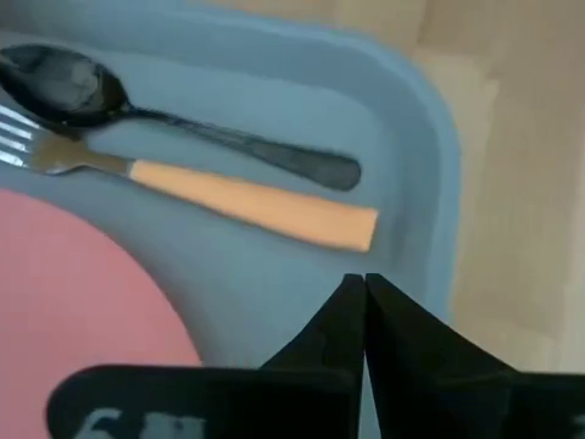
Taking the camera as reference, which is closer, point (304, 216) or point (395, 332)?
point (395, 332)

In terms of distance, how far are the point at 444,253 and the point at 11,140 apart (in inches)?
8.22

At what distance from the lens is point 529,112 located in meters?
0.197

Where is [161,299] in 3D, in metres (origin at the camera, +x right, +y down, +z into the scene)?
(-0.052, 0.032, 0.164)

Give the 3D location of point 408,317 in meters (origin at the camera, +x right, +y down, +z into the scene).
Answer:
(0.023, 0.019, 0.075)

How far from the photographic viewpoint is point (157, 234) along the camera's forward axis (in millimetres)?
184

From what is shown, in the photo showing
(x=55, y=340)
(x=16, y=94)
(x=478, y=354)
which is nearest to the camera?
(x=478, y=354)

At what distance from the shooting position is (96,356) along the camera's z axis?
167 mm

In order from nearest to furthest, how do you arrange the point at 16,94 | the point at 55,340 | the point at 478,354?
1. the point at 478,354
2. the point at 55,340
3. the point at 16,94

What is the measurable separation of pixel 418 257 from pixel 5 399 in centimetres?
17.8

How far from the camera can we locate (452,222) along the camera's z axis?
170 mm

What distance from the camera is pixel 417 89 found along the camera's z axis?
18.0cm

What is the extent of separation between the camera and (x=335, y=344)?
6.6 centimetres

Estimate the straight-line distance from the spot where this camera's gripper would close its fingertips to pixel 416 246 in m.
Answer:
0.077

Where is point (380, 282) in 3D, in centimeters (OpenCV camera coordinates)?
(2.2, 1.6, 9.7)

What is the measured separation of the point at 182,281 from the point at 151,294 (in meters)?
0.016

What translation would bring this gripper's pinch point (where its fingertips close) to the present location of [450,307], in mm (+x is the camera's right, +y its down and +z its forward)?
(51, 19, 62)

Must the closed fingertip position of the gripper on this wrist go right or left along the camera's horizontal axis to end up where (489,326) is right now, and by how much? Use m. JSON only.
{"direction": "right", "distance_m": 0.068}

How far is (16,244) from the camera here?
0.570 feet

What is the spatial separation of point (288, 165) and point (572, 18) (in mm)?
189

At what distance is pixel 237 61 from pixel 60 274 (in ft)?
0.420

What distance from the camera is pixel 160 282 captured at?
0.178 m

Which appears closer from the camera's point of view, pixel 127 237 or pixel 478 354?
pixel 478 354

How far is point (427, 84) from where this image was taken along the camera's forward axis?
0.180 meters

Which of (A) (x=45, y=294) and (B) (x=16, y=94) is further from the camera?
(B) (x=16, y=94)

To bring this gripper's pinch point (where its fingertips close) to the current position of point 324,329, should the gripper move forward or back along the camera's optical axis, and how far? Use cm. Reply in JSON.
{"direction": "back", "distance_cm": 3.6}
